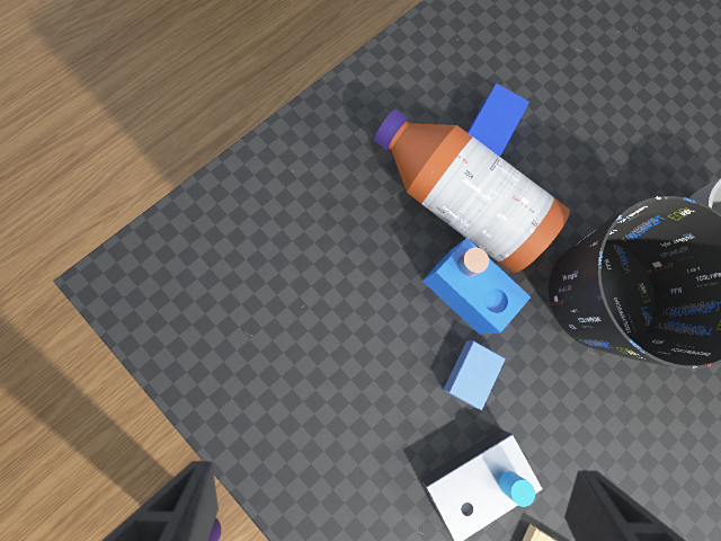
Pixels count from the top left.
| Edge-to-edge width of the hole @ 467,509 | 0.9 centimeters |
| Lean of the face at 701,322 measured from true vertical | 7° |
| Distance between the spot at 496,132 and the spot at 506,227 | 9.7 centimeters |
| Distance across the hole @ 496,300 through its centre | 1.8 centimeters |
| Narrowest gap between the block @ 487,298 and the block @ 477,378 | 1.0 centimeters |
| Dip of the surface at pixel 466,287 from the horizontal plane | 0° |
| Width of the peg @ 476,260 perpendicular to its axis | 1.8 centimeters |
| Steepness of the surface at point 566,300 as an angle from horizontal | 82° |
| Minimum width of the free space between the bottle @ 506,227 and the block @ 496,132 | 0.4 centimeters |
